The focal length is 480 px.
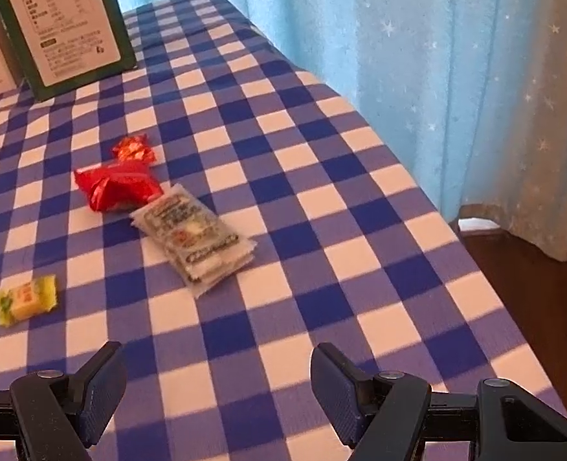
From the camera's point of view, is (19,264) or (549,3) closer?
(19,264)

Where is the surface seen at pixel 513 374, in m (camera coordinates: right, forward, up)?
(0.123, 0.227, -0.074)

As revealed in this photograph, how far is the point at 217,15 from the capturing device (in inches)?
23.88

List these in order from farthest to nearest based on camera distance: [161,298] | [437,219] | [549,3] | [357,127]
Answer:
[549,3]
[357,127]
[437,219]
[161,298]

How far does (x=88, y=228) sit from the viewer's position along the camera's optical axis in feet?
1.113

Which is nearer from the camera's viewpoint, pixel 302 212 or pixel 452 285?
pixel 452 285

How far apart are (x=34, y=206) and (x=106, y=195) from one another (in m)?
0.095

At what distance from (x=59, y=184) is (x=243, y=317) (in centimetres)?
22.1

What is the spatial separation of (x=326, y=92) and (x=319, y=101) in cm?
1.9

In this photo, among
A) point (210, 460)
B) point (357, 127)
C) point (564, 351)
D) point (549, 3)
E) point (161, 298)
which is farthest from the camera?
point (564, 351)

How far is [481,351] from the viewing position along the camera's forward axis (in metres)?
0.240

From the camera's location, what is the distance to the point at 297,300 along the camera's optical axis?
0.914 feet

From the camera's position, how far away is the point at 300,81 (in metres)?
0.449

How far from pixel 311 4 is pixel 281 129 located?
1.648 ft

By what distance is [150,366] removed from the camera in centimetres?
25.4

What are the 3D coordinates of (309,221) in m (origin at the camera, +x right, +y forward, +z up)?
(0.018, 0.323, 0.006)

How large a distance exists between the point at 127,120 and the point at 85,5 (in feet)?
0.506

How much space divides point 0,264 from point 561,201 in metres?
1.220

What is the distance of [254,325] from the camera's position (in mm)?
269

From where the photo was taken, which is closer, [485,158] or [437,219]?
[437,219]

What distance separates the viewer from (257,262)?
0.302m

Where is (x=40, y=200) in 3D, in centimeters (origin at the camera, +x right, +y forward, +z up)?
(-20.4, 37.1, 2.6)

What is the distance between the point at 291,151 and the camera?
378mm
